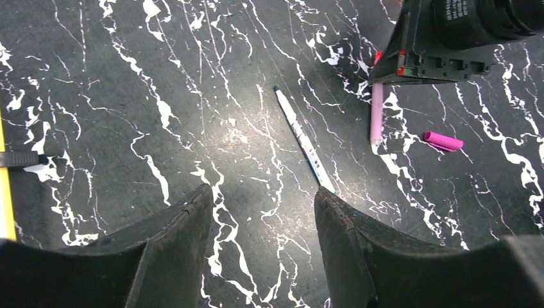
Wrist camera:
The whitish pen @ [305, 142], compared to the magenta cap @ [444, 142], appears on the left side in the image.
The move from the pink pen @ [376, 109] to the magenta cap @ [444, 142] in camera left/right, up/down and forward/back is 8.0 cm to the right, 3.6 cm down and 0.7 cm forward.
